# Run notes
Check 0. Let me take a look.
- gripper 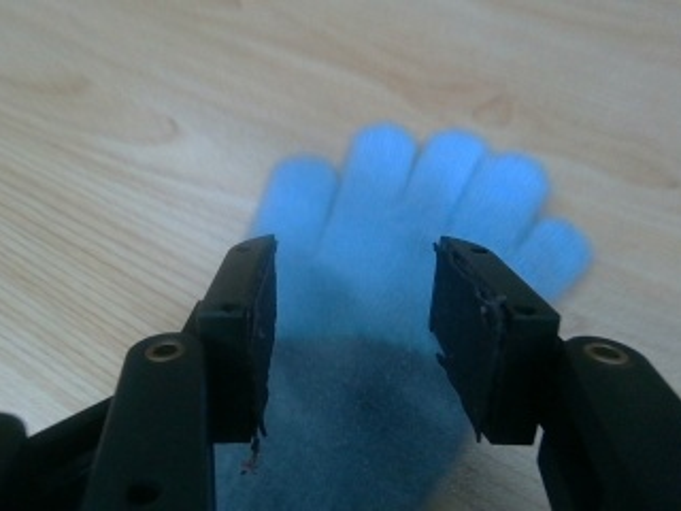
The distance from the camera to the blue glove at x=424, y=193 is 13.1 centimetres.
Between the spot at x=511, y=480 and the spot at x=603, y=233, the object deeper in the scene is the spot at x=603, y=233.
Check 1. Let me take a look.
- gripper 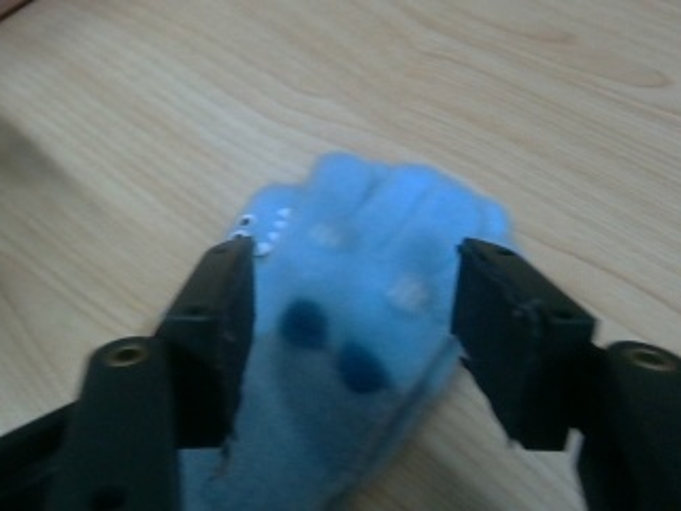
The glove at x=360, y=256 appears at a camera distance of 13.7 centimetres.
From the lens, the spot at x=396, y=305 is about 13.0 centimetres away.
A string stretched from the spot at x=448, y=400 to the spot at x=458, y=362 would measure 1.2 centimetres.
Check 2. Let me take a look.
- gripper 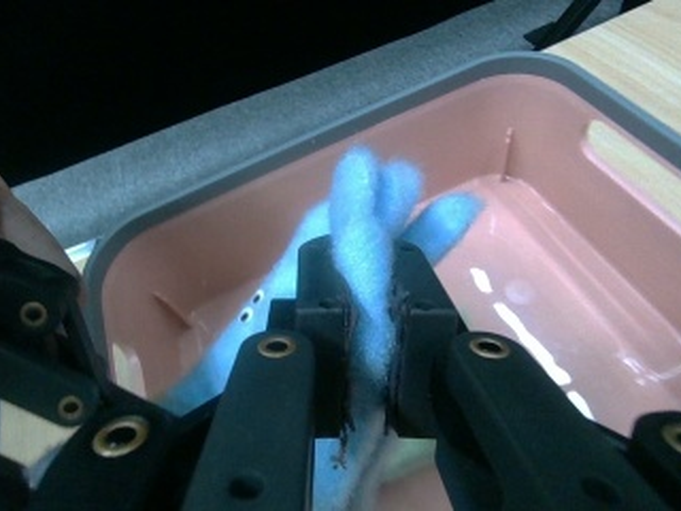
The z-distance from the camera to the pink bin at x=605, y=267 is 26.6 centimetres.
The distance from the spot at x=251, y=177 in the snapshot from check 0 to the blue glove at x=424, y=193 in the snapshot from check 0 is 5.4 centimetres.
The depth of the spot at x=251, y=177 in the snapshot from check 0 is 14.6 centimetres.
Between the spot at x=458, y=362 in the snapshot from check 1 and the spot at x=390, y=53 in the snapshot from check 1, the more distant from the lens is the spot at x=390, y=53 in the snapshot from check 1.
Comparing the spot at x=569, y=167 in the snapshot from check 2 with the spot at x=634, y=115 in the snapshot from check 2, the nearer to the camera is the spot at x=634, y=115 in the snapshot from check 2.
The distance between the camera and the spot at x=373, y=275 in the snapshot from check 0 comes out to 11.4 centimetres.
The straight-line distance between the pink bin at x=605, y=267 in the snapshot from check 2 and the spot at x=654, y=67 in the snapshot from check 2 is 18.6 centimetres.
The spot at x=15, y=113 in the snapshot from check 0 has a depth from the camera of 15.4 centimetres.
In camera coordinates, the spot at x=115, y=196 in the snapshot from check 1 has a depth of 16.8 centimetres.
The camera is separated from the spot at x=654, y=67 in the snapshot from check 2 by 35.1 centimetres.
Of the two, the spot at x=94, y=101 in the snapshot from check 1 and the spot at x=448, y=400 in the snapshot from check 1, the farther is the spot at x=94, y=101 in the snapshot from check 1.
